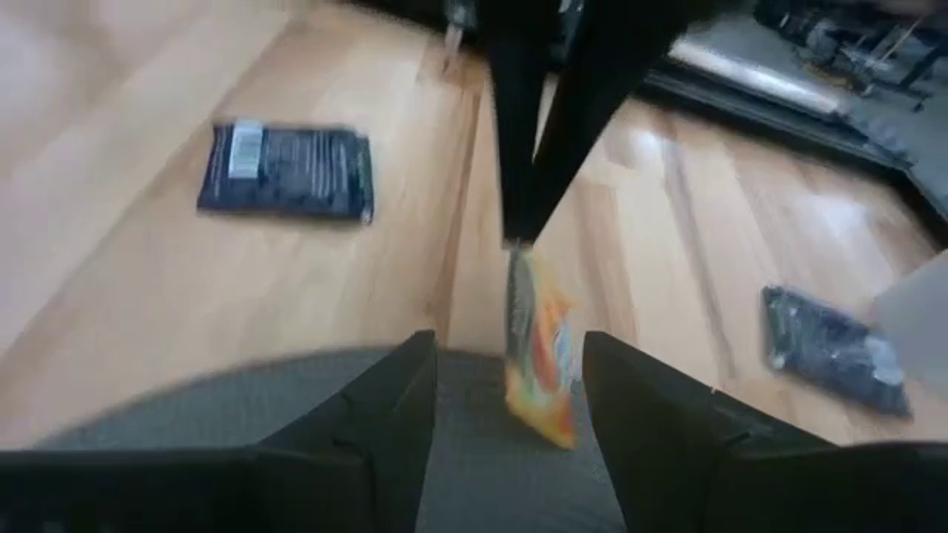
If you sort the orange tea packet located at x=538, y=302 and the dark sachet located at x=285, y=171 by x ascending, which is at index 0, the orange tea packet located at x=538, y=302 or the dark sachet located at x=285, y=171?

The dark sachet.

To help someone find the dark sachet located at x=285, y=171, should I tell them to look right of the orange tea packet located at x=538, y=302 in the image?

No.

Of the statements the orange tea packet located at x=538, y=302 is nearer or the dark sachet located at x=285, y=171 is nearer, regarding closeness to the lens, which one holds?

The orange tea packet is nearer.

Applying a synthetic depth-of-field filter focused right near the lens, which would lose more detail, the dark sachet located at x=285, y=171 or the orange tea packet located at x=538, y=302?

The dark sachet.

